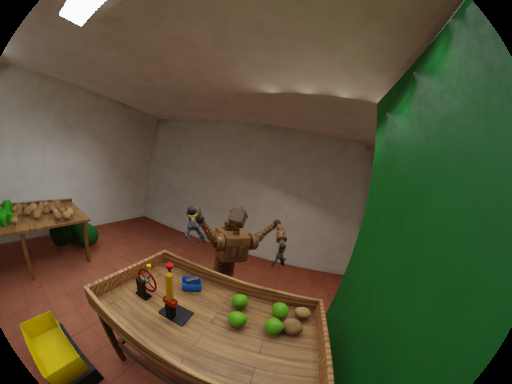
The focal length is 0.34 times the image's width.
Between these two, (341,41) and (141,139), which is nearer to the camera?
(341,41)

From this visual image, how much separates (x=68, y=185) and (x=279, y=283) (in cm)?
484.1

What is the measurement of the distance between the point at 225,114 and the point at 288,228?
291.6 cm

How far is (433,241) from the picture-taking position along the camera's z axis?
507 millimetres

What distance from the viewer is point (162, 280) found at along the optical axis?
3.941 ft

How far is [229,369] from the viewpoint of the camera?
1.866 ft

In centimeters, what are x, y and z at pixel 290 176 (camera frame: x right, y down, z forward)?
(75.5, -33.9, 375.7)

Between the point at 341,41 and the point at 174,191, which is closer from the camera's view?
the point at 341,41

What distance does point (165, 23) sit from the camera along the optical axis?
0.892 m

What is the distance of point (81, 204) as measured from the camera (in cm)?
253.1

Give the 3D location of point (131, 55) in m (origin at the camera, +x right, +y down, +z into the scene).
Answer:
(-1.563, -1.714, 1.302)

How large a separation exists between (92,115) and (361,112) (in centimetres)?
513.9

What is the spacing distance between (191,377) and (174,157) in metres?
4.802

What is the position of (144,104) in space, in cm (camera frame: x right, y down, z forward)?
(-266.8, -209.3, 321.2)

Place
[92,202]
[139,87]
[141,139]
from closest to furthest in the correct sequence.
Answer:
1. [139,87]
2. [92,202]
3. [141,139]

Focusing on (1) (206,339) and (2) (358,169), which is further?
(2) (358,169)

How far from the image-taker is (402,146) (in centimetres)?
94.0

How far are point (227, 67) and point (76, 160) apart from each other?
3.606 meters

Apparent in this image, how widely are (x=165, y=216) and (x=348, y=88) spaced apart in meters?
5.124

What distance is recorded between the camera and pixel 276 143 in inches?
149.45

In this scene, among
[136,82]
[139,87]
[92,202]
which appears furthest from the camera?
[92,202]

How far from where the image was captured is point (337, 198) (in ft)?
11.620

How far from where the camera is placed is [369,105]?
176.1 centimetres
